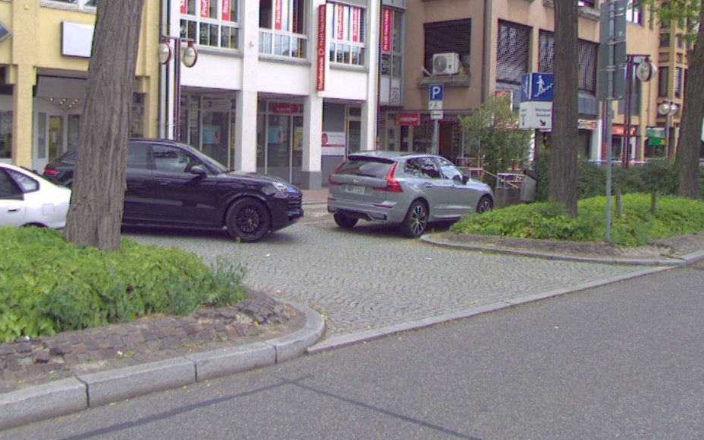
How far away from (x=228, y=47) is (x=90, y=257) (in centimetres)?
1721

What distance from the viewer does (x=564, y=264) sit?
11.6m

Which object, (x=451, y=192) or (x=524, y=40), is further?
(x=524, y=40)

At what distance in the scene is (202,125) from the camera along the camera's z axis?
82.1ft

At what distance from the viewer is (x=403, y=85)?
31.3 meters

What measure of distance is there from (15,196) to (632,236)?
31.5ft

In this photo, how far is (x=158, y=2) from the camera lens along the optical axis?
65.7 feet

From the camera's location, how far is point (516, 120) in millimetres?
26746

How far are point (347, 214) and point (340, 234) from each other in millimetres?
1630

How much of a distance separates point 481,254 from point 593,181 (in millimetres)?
9493

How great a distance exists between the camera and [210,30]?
22.1m

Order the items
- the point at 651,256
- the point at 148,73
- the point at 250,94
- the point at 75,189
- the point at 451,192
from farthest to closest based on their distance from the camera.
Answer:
1. the point at 250,94
2. the point at 148,73
3. the point at 451,192
4. the point at 651,256
5. the point at 75,189

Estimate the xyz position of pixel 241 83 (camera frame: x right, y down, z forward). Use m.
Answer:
(-3.37, -4.05, 22.86)

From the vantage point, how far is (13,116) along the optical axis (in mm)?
17220

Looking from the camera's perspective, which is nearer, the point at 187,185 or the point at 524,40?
the point at 187,185

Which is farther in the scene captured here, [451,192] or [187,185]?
[451,192]

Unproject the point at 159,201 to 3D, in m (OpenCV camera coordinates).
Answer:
(-3.35, -0.30, 12.90)

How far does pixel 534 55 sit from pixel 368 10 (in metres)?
7.90

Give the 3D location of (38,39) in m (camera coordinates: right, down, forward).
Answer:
(-7.66, -4.25, 17.36)

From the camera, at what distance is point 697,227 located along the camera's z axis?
15330mm

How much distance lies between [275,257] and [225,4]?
13.1m

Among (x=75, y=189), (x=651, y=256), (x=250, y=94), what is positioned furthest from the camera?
(x=250, y=94)

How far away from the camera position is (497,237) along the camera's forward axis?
1354 cm
